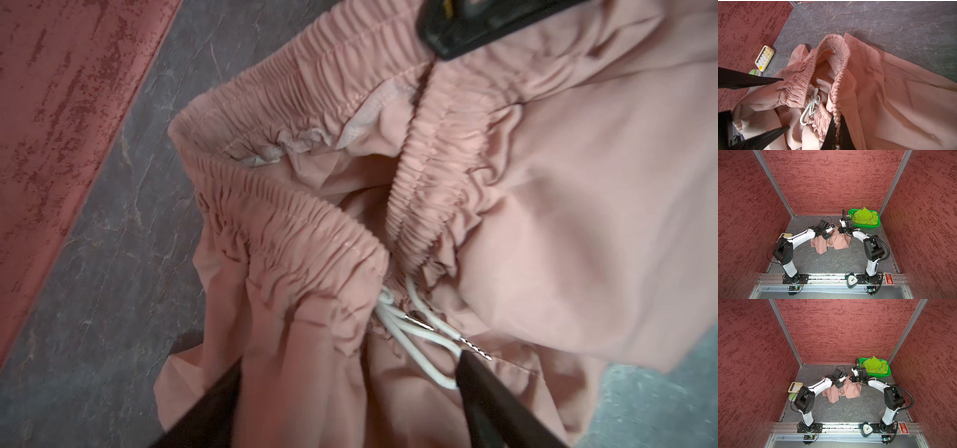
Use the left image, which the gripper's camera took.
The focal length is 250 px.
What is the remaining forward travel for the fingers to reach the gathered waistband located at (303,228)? Along the gripper's pointing direction, the gathered waistband located at (303,228) lies ahead of the fingertips by 1.9 centimetres.
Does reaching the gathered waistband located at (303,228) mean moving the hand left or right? With respect to the fingers, the gathered waistband located at (303,228) is located on the left.
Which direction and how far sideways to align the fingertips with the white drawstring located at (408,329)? The lateral offset of the white drawstring located at (408,329) from the gripper fingertips is 3.4 centimetres to the right.
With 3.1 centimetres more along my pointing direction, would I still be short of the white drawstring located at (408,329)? yes
